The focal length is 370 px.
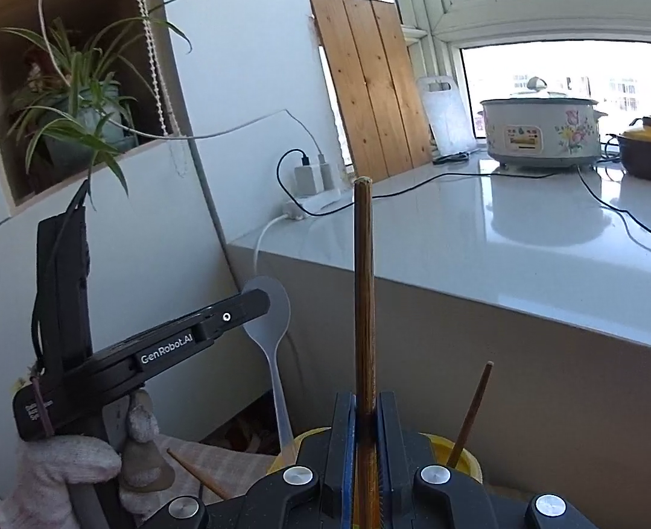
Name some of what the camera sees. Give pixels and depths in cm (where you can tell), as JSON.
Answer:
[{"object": "plant", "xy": [77, 105], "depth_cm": 33.2}, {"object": "white counter", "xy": [584, 262], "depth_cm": 29.1}, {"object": "rice cooker", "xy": [539, 133], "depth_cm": 57.7}, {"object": "leaning wooden board", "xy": [373, 87], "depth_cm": 75.3}, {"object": "loose chopstick", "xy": [198, 471]}, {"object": "yellow container", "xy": [463, 464]}]

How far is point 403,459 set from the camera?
0.079 m

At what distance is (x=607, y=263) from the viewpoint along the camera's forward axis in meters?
0.277

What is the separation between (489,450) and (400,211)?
358mm

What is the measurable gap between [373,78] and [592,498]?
833 mm

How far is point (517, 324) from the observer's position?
0.255 meters

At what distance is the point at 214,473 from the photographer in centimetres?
39.3

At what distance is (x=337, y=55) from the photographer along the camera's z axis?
0.683 meters

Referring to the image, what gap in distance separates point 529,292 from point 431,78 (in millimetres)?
832

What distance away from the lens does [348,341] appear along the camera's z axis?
44.5cm

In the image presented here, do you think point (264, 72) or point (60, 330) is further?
point (264, 72)

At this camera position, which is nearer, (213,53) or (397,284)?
(397,284)

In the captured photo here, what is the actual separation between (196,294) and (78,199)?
1.523ft

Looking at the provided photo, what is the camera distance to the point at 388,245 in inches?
17.10

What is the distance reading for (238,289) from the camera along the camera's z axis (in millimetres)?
657

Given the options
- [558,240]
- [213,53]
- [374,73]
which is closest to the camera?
[558,240]

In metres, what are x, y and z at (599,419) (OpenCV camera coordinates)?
(0.215, 0.118, 0.215)

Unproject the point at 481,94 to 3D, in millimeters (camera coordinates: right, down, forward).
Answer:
(429, -504, 926)
